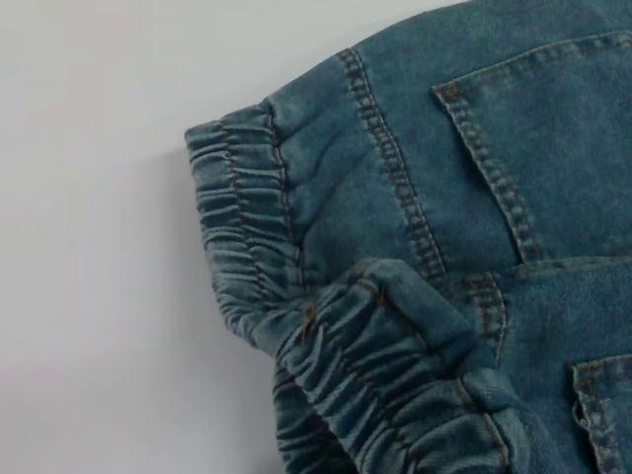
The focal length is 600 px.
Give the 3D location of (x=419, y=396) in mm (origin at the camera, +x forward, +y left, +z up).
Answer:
(215, -39, -56)

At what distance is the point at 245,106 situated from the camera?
0.966ft

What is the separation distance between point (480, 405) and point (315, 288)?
0.256 ft

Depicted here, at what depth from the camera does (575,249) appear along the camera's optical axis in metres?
0.25

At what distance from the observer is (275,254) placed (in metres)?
0.26

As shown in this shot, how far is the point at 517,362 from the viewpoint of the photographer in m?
0.23

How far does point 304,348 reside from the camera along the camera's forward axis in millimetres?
228

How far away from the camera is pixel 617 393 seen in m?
0.23

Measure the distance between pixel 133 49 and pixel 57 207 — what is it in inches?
3.68

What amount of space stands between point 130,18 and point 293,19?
86 mm

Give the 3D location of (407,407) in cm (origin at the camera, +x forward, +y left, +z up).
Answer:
(21.5, -3.5, -6.0)

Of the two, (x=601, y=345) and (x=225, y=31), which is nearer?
(x=601, y=345)

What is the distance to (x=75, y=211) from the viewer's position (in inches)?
10.77

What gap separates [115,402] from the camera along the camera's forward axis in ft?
0.78

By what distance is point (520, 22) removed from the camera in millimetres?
300

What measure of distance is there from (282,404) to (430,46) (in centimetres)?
18.2

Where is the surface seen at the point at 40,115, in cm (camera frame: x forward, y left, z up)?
(29.5, 13.1, 6.1)

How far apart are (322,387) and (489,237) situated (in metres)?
0.10

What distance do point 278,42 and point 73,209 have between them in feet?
0.43
